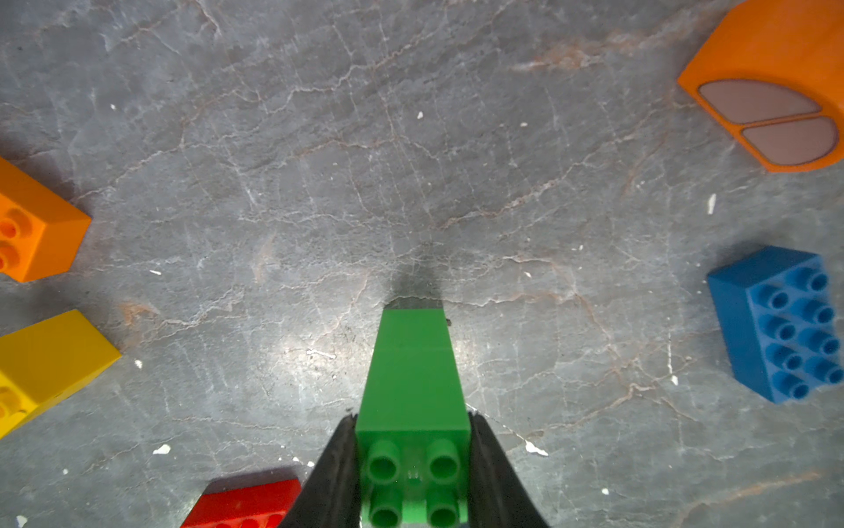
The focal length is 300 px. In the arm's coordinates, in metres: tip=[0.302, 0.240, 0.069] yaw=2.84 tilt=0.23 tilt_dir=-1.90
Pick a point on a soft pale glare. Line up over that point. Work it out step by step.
Soft pale glare: at (311, 351)
Where the gripper would land: (415, 432)
Gap right in the image ≈ -0.057 m
Gap up in the image ≈ -0.009 m, ignoring height (the point only appears above the landing spot because of the viewpoint)
Image right, in the arm's axes = (cos(yaw), sin(yaw)) = (cos(2.84), sin(2.84)) = (-0.955, 0.297)
Image up, in the arm's axes = (-sin(yaw), cos(yaw)) = (-0.297, -0.955)
Move = gap right × image right + gap up × image up = -0.057 × (-0.955, 0.297) + (-0.009) × (-0.297, -0.955) = (0.057, -0.008) m
Target = tip + move = (0.302, 0.240) + (0.057, -0.008) = (0.359, 0.232) m
Length of the move = √(0.057² + (-0.008)²) = 0.058 m
Lined up to begin with (within 0.02 m)? 0.058 ≥ 0.02, so no
